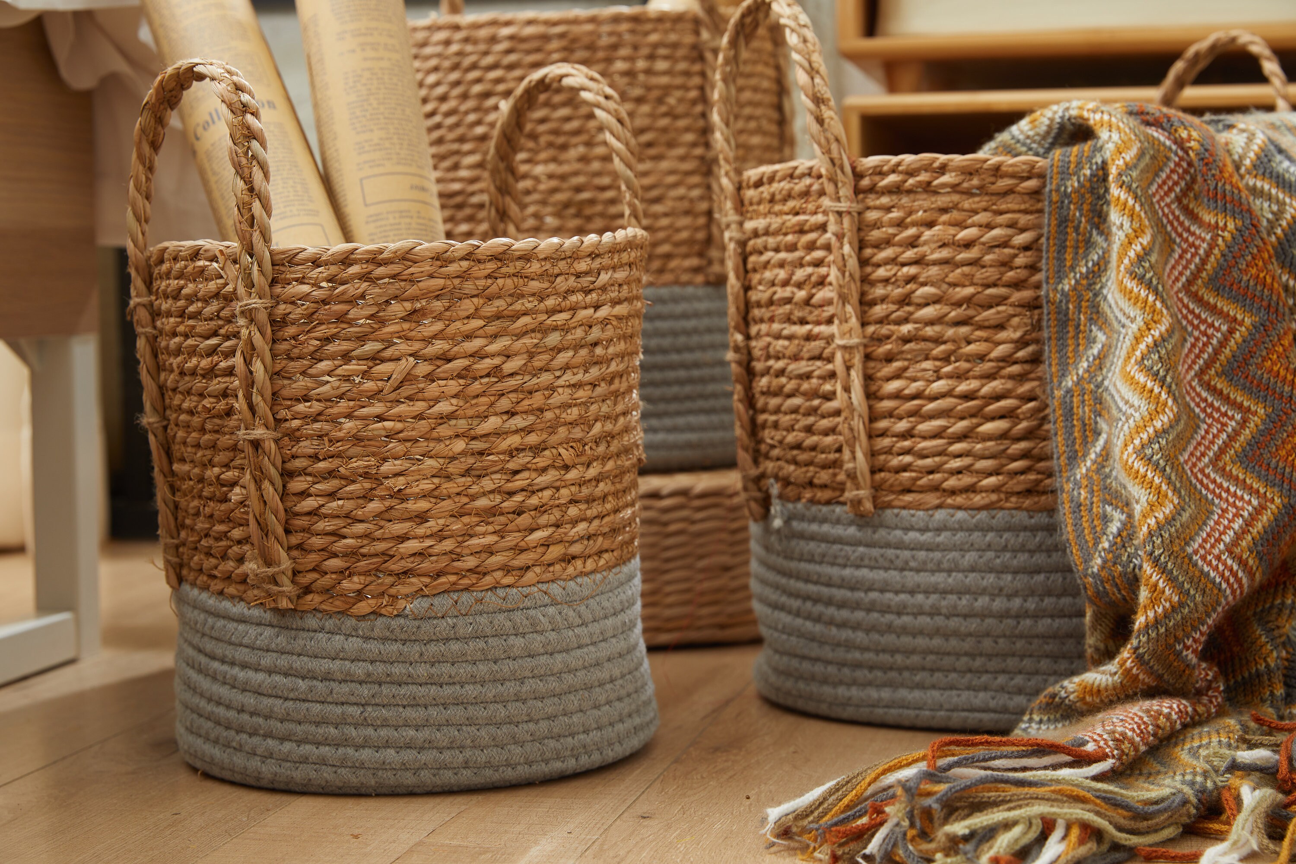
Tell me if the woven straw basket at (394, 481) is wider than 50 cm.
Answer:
nope
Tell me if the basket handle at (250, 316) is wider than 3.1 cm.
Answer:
yep
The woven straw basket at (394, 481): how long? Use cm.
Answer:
I'd say 42.5 cm.
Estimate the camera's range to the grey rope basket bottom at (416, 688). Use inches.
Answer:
About 44.3 in from the camera.
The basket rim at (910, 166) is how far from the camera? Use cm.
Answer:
Close to 120.1 cm.
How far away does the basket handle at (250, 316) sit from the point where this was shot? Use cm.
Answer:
The depth is 109.5 cm.
